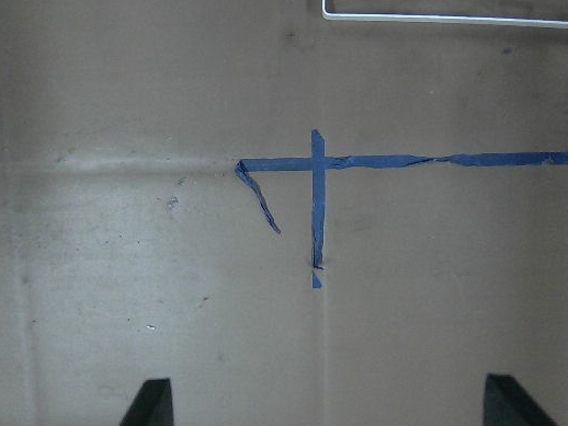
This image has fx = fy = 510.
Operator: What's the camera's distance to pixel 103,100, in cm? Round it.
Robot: The depth is 40 centimetres.
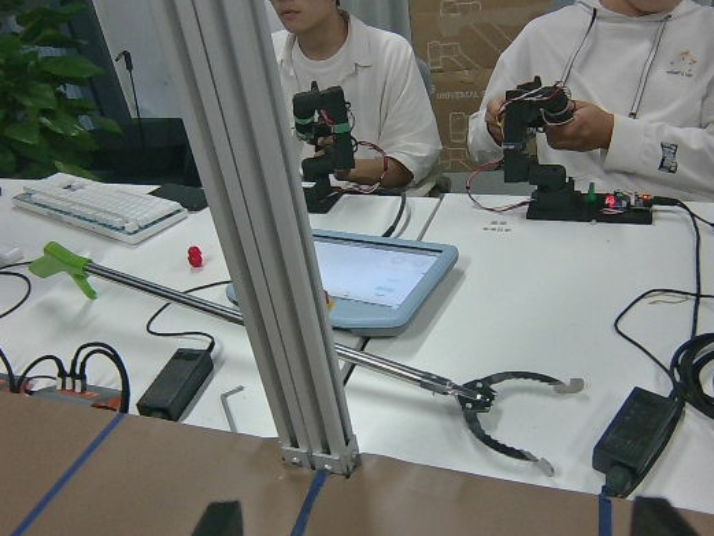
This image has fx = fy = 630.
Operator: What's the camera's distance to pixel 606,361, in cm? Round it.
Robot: The depth is 74 centimetres.
